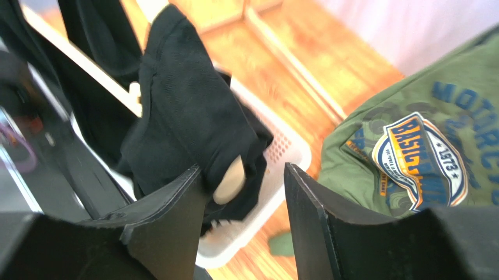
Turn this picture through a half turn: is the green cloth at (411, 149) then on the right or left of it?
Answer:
left
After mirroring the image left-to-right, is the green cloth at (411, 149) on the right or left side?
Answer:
left
